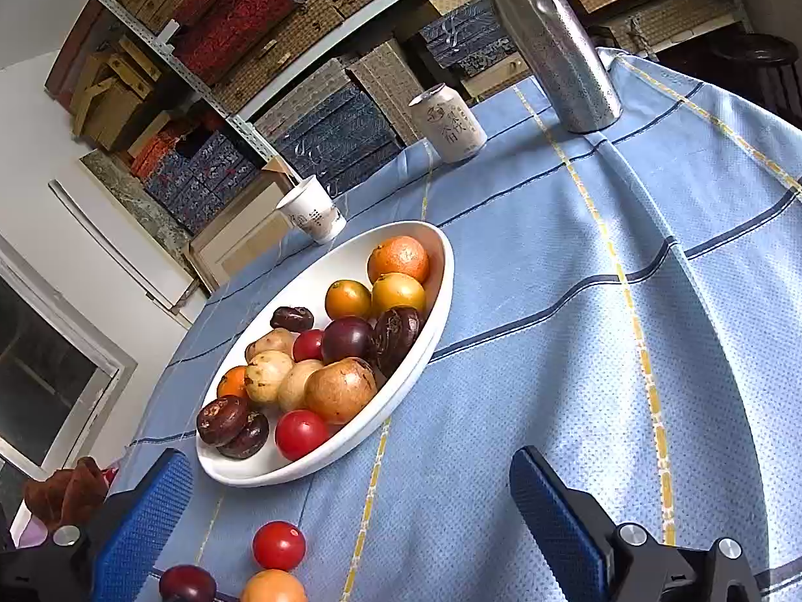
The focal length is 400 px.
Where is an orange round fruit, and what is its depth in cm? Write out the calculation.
Location: (401, 254)
Edges: (368, 259), (428, 258)
Apparent span = √((428 - 368)² + (259 - 258)²) = 60 px
Real span ≈ 4.4 cm
Distance = focal length · real span / apparent span = 400 · 4.4 / 60 = 29.3 cm
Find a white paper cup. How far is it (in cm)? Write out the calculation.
Location: (308, 208)
Edges: (298, 227), (329, 197)
Apparent span = √((329 - 298)² + (227 - 197)²) = 43 px
Real span ≈ 6.1 cm
Distance = focal length · real span / apparent span = 400 · 6.1 / 43 = 56.7 cm
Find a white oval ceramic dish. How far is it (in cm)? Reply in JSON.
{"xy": [344, 263], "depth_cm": 39.4}
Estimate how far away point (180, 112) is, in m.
1.525
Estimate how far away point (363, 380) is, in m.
0.225
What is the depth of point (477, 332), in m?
0.237
